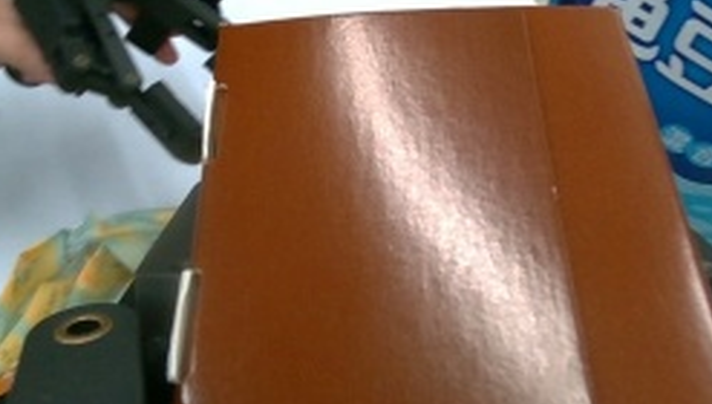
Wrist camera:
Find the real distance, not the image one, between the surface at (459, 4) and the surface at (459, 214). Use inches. Best guess: 18.1 in.
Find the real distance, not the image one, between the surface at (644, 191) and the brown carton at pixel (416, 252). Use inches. Best guess: 1.2 in.
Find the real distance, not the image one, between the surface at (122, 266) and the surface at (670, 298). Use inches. Best guess: 12.8 in.
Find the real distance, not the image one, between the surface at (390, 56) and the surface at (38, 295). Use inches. Best guess: 12.1 in.
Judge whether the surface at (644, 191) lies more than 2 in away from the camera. yes
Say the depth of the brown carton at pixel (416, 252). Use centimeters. Looks like 7.5 cm.
